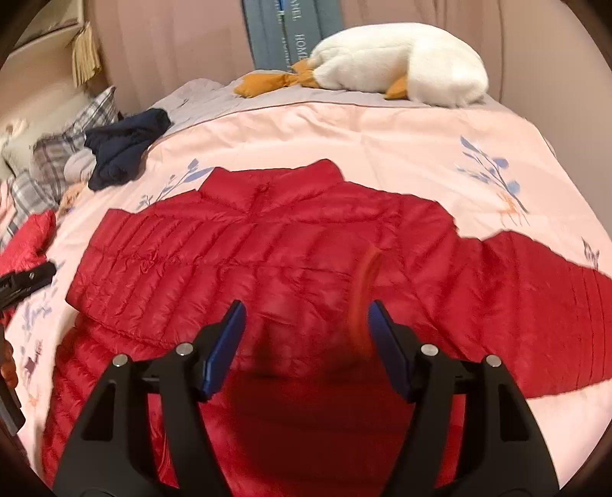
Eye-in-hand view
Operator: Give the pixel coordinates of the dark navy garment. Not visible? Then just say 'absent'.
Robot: (122, 145)
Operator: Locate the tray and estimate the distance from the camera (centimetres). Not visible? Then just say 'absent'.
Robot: absent
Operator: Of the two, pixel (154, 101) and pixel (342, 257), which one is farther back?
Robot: Pixel (154, 101)
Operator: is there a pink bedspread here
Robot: Yes
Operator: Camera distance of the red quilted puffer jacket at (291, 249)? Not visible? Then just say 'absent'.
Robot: 18.2 cm
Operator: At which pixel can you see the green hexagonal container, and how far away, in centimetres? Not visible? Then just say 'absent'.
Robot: absent
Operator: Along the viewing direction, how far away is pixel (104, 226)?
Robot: 24.5 cm
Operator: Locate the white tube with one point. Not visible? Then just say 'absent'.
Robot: absent
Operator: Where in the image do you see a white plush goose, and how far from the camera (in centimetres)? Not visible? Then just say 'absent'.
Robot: (398, 61), 39.0 cm
